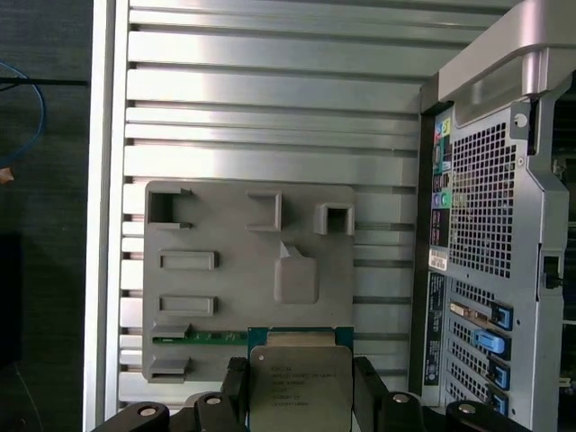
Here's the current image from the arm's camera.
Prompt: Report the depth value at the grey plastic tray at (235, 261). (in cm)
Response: Looks like 36.9 centimetres.

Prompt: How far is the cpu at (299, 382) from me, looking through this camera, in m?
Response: The cpu at (299, 382) sits about 0.142 metres away.

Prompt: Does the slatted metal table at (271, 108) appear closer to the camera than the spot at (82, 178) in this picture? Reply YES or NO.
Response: YES.

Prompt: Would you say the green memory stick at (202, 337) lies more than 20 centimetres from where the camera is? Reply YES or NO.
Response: YES.

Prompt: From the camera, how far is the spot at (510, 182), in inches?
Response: Estimated at 9.6 inches.

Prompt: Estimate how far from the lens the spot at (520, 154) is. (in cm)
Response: It's roughly 23.4 centimetres from the lens.

